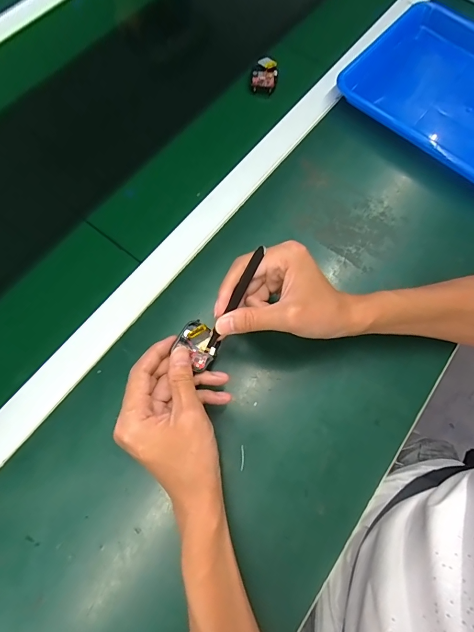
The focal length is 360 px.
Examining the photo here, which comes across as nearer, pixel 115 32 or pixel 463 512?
pixel 463 512

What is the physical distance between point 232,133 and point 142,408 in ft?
1.27

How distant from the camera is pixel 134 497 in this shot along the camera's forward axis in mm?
340

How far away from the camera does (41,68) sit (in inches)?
42.69

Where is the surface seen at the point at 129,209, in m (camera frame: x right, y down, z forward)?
(-0.129, -0.128, 0.435)

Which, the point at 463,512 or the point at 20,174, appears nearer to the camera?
the point at 463,512

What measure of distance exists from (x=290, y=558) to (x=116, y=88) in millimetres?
1386

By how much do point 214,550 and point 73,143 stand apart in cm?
138.2

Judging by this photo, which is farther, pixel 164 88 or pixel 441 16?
pixel 164 88

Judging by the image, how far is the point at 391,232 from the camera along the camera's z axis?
444 millimetres

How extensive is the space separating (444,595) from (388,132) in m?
0.52

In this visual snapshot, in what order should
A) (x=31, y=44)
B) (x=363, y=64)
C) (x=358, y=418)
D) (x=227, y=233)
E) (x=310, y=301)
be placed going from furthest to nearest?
1. (x=31, y=44)
2. (x=363, y=64)
3. (x=227, y=233)
4. (x=358, y=418)
5. (x=310, y=301)

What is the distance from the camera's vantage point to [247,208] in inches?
17.37

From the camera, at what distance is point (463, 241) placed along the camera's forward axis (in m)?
0.44

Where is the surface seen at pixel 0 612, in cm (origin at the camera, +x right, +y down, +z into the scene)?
(-20.0, 25.0, 30.6)

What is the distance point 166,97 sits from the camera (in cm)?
128.0

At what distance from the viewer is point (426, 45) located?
0.56m

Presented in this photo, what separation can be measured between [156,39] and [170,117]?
0.24 meters

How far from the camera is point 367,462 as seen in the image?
1.181 ft

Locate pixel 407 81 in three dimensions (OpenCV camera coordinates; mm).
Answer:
(255, -351, 542)

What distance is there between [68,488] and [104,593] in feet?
0.31

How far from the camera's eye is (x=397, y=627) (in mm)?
284

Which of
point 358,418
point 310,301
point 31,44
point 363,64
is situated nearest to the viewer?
point 310,301
